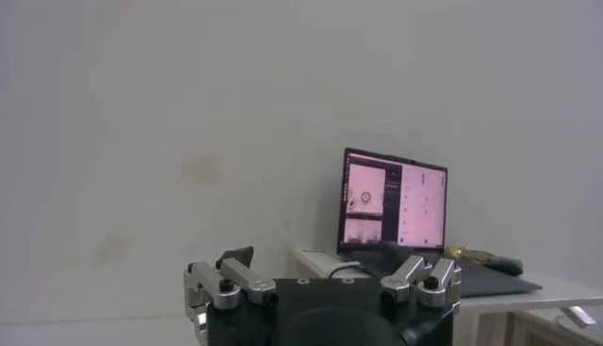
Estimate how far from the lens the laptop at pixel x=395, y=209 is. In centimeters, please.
Around 80.1 centimeters
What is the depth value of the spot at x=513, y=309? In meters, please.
Around 0.559 meters
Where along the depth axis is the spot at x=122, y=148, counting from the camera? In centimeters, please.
Around 62.0 centimeters
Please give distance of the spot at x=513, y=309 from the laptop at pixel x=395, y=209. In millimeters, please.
Around 325 millimeters
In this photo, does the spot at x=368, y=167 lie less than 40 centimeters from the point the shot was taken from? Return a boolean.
False
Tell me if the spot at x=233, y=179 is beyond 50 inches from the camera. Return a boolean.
False
